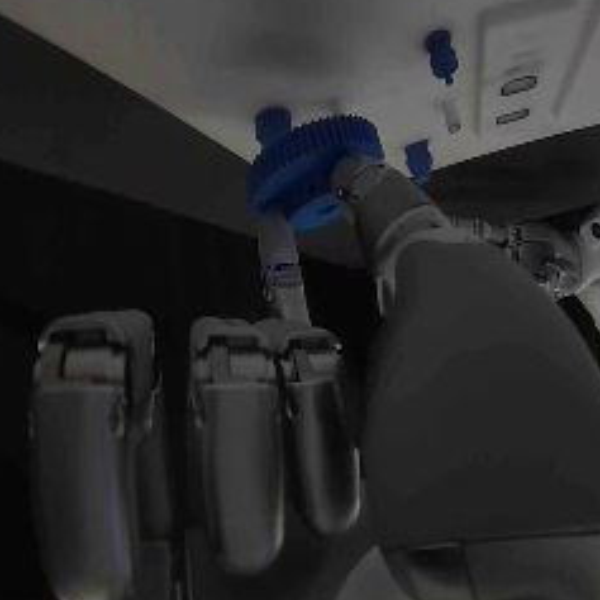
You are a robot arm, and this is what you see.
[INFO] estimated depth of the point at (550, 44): 125 mm
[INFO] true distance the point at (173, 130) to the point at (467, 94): 183 mm
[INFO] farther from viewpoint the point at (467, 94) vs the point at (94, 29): the point at (467, 94)
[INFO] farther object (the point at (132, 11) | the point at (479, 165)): the point at (479, 165)
